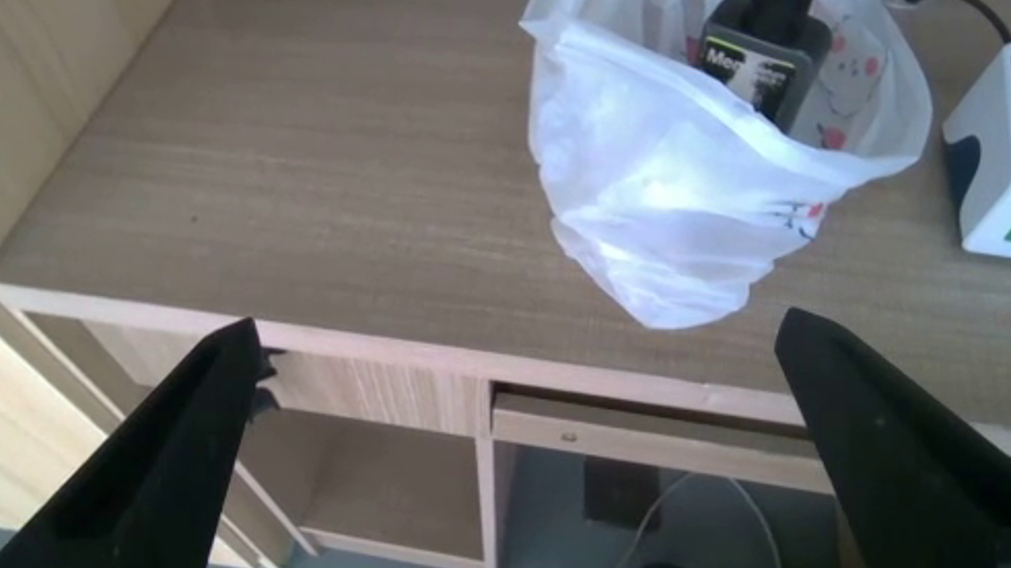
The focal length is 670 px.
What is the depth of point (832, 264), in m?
0.400
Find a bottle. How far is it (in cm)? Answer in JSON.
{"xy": [767, 44], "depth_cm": 34.8}
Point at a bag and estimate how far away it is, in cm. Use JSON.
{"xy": [692, 196], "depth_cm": 32.4}
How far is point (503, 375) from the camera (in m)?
0.386
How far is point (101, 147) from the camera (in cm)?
47.5
